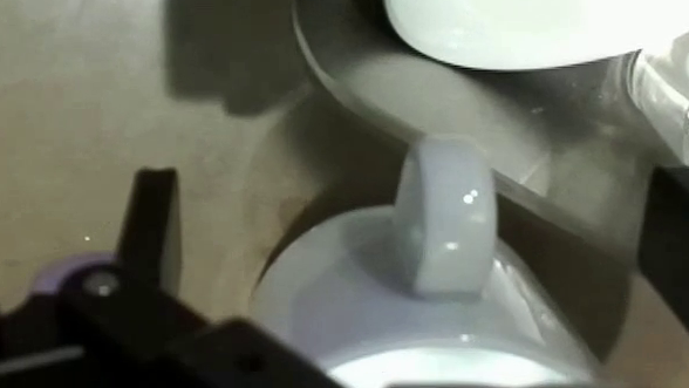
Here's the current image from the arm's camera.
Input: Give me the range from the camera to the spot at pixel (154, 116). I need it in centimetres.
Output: around 21.1 centimetres
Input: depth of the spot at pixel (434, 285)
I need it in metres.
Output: around 0.162 metres
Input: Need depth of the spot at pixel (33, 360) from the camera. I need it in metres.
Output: around 0.110 metres
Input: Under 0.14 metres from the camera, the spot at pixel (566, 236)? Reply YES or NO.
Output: NO
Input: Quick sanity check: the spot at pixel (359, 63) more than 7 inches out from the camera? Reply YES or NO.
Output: YES
